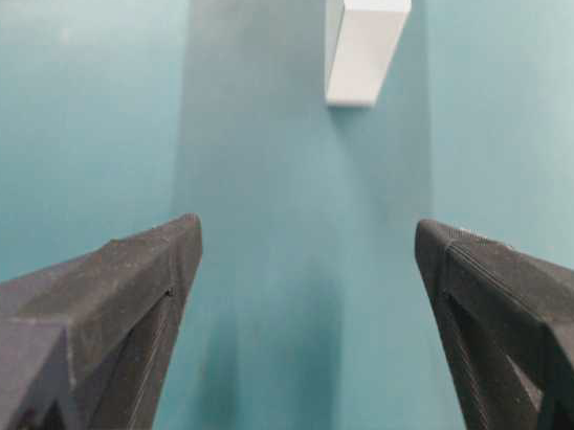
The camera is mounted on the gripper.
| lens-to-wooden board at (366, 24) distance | 159 millimetres |
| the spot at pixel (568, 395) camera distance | 77 millimetres |
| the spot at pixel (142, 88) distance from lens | 200 millimetres |
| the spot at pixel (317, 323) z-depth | 187 millimetres |
